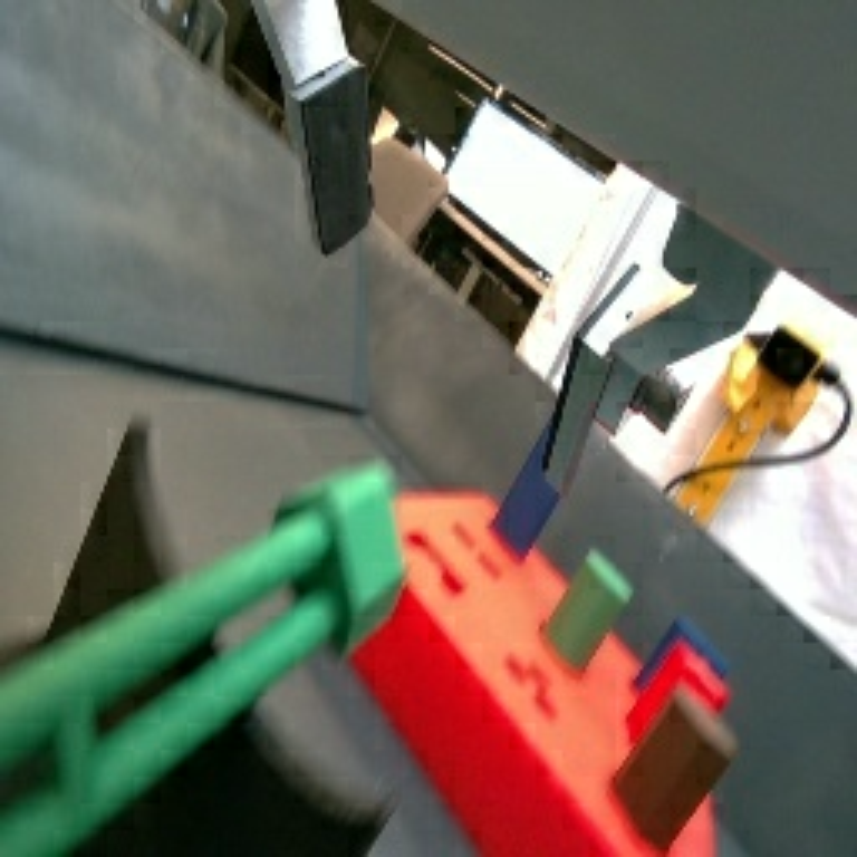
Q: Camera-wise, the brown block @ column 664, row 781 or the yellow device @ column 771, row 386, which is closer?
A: In the comparison between the brown block @ column 664, row 781 and the yellow device @ column 771, row 386, the closer to the camera is the brown block.
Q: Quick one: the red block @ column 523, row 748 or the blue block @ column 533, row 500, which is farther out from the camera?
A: For the blue block @ column 533, row 500 versus the red block @ column 523, row 748, the deeper object is the blue block.
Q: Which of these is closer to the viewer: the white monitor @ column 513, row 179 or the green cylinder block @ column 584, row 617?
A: Out of the white monitor @ column 513, row 179 and the green cylinder block @ column 584, row 617, closest to the camera is the green cylinder block.
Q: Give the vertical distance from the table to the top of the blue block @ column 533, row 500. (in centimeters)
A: Measured up from the table, the highest point of the blue block @ column 533, row 500 is at 9.8cm.
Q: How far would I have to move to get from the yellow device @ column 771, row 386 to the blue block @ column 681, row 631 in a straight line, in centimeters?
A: As the crow flies, the yellow device @ column 771, row 386 to the blue block @ column 681, row 631 is 26.6cm.
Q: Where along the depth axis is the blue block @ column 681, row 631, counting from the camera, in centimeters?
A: The picture puts the blue block @ column 681, row 631 at a depth of 36.8cm.
